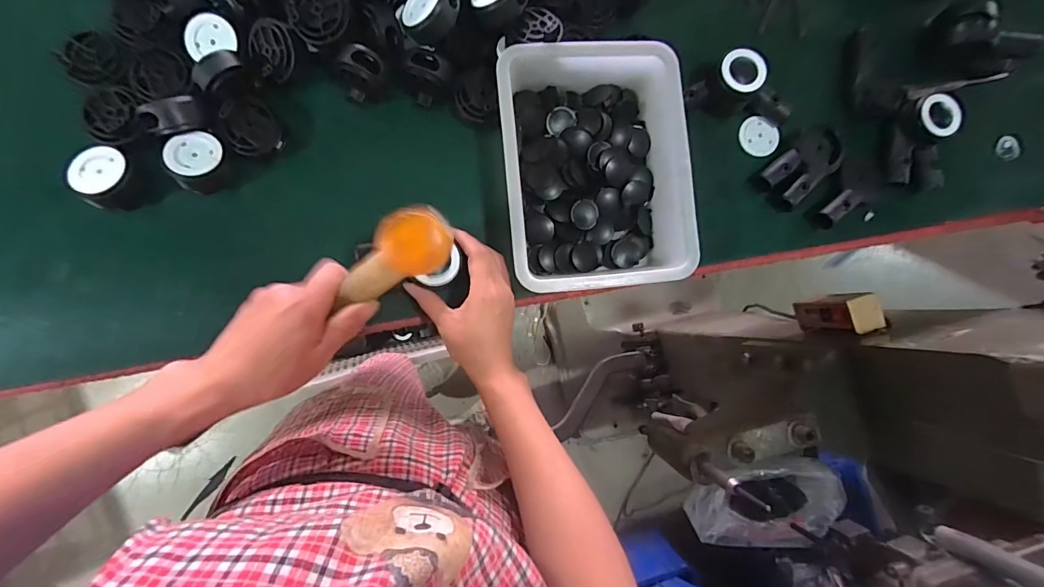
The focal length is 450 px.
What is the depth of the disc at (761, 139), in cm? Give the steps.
Opposite edges: (738, 136), (780, 136)
True size ≈ 4.8 cm
Apparent size = 780 − 738 = 42 px
Depth = focal length × true size ÷ apparent size = 450 × 4.8 ÷ 42 = 51.4 cm
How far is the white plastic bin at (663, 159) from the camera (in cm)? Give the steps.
Opposite edges: (595, 40), (594, 290)
True size ≈ 25.6 cm
Apparent size = √((595 − 594)² + (290 − 40)²) = 250 px
Depth = focal length × true size ÷ apparent size = 450 × 25.6 ÷ 250 = 46.1 cm
